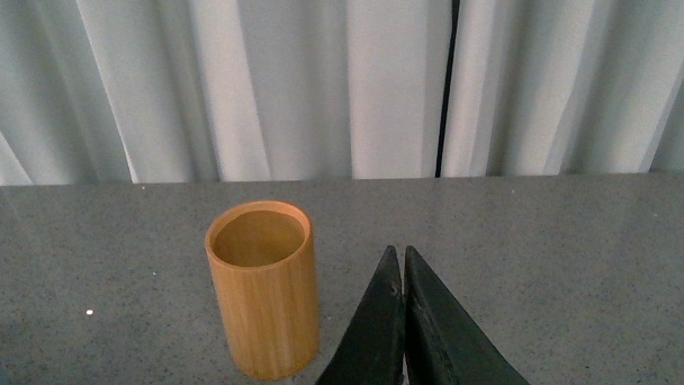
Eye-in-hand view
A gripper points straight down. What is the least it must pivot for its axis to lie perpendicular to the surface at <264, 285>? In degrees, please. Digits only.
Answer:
89
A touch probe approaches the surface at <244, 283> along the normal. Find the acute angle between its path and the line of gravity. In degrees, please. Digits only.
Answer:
89
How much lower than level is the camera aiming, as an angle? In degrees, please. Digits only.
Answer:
35
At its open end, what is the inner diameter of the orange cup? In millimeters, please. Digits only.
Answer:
76
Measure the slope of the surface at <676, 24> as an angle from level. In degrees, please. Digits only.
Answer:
87
